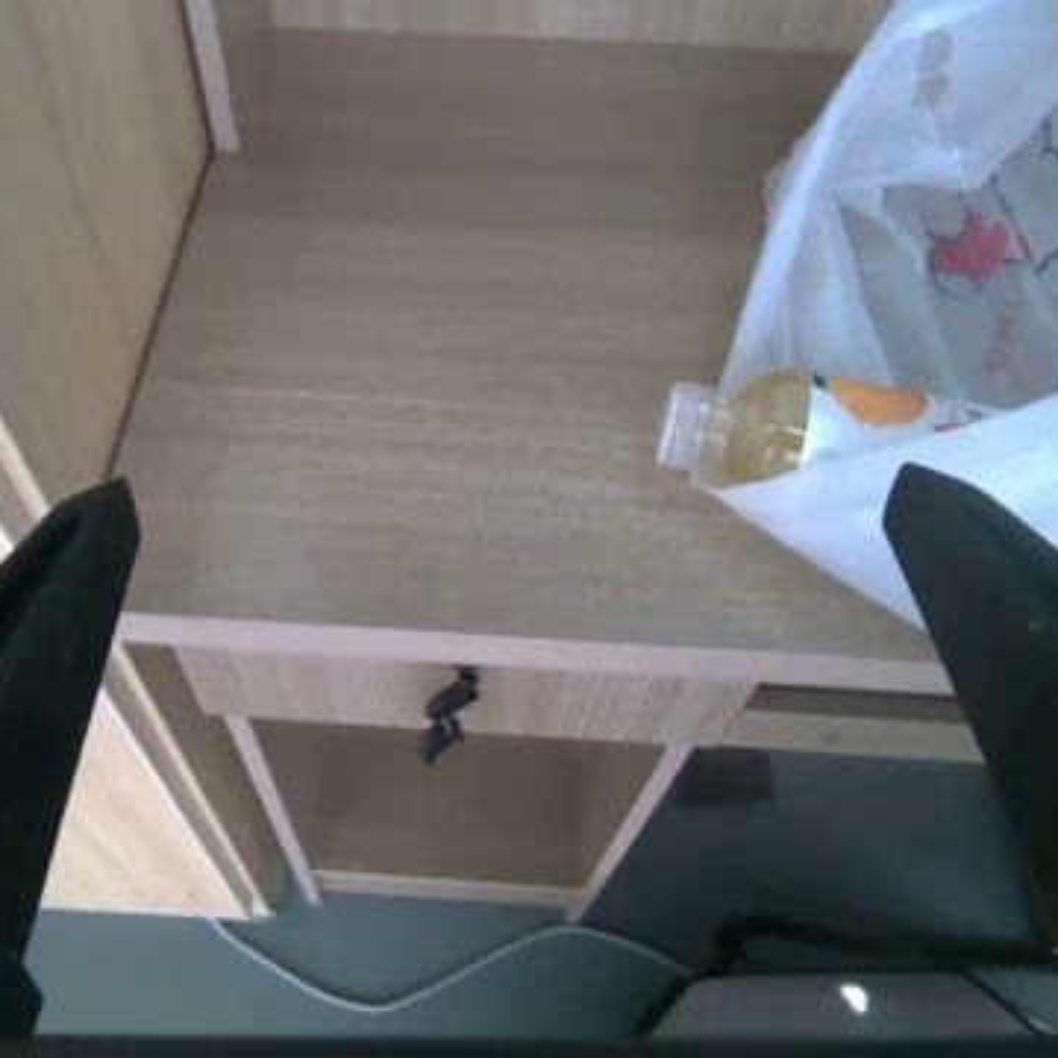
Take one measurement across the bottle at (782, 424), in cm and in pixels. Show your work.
Actual span ≈ 12.5 cm
Opposite edges: (663, 440), (963, 402)
Span in the image = √((963 − 663)² + (440 − 402)²) = 302 px
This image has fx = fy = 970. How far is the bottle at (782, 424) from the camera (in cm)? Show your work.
Depth = focal length × actual span / span in the image = 970 × 12.5 / 302 = 40.1 cm
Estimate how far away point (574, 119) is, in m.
0.610
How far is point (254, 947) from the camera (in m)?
0.984
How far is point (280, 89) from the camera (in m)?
0.620
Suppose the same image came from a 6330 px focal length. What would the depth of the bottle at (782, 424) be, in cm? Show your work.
Depth = focal length × actual span / span in the image = 6330 × 12.5 / 302 = 262.0 cm
